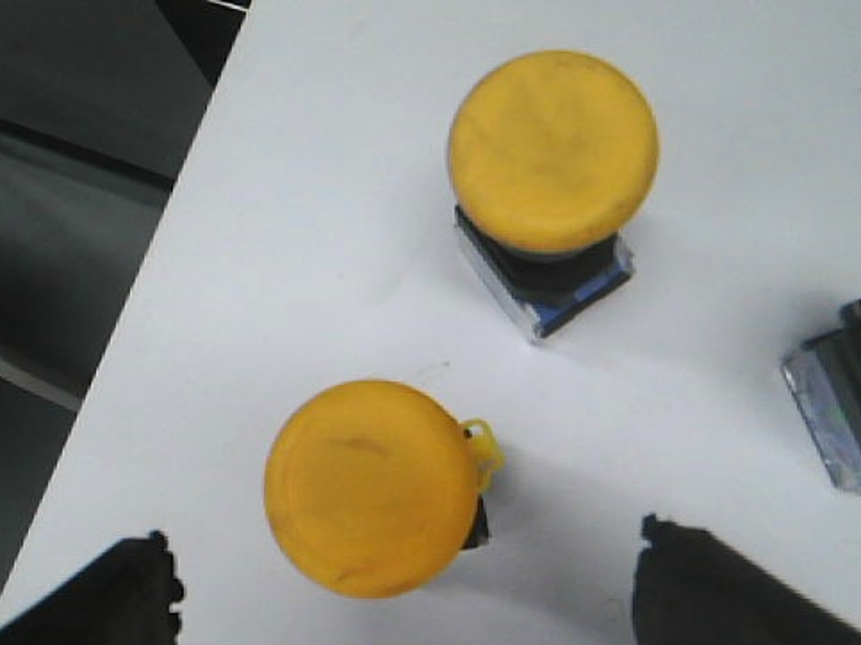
Measured across, the yellow button near 553,138 comes to 1.5 inches.
The yellow button near 553,138 has a depth from the camera of 6.3 inches.
